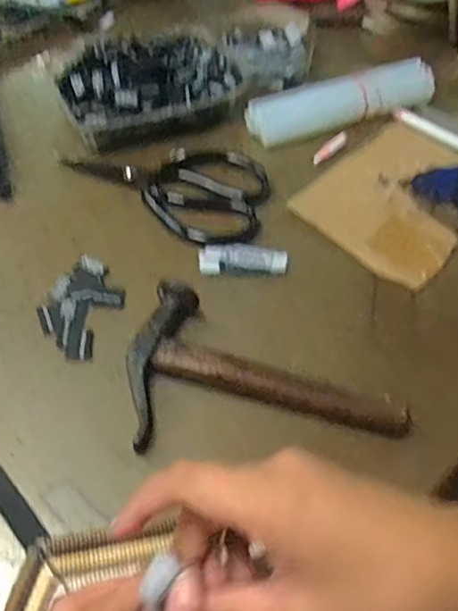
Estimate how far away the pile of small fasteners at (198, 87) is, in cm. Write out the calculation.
Edges: (64, 105), (308, 44)
Real size across the line of sight ~ 24.1 cm
Apparent size = sqrt((308 - 64)**2 + (105 - 44)**2) = 252 px
Focal length ~ 600 px
Depth = focal length * real size / apparent size = 600 * 24.1 / 252 = 57.4 cm
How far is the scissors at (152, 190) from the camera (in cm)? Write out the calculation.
Edges: (61, 163), (264, 170)
Real size across the line of sight ~ 17.3 cm
Apparent size = sqrt((264 - 61)**2 + (170 - 163)**2) = 203 px
Depth = focal length * real size / apparent size = 600 * 17.3 / 203 = 51.1 cm
